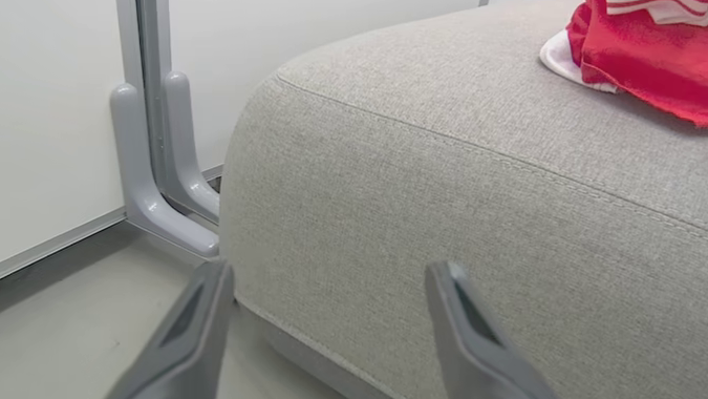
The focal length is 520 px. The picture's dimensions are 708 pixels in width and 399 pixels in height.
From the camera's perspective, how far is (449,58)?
0.425m

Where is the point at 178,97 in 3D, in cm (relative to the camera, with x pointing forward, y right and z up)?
(70.6, -23.8, 13.9)

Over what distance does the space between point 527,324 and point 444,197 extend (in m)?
0.097

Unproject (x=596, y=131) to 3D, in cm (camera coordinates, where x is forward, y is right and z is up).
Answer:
(33.2, 15.5, 4.3)

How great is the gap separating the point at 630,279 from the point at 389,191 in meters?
0.158

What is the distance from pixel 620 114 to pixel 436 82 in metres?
0.127

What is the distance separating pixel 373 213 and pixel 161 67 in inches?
17.29

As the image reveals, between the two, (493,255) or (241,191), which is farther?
(241,191)

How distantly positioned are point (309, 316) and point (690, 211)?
0.294m

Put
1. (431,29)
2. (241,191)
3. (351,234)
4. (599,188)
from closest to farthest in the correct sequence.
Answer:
(599,188) → (351,234) → (241,191) → (431,29)

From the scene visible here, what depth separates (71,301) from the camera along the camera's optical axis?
0.637m

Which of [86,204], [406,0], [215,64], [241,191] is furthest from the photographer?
[406,0]

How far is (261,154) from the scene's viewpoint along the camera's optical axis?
427 millimetres

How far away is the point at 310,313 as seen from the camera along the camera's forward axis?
1.447 feet

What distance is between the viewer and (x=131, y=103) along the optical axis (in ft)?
2.111

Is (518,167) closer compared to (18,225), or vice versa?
(518,167)

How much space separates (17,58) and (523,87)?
485 millimetres

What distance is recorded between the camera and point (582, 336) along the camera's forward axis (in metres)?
0.302

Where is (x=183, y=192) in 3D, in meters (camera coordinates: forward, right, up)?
(0.751, -0.250, 0.010)

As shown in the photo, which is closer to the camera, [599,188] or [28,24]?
[599,188]

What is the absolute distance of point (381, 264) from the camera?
0.376m

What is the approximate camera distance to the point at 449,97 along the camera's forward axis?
1.222 ft

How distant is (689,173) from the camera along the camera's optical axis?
30.0 cm
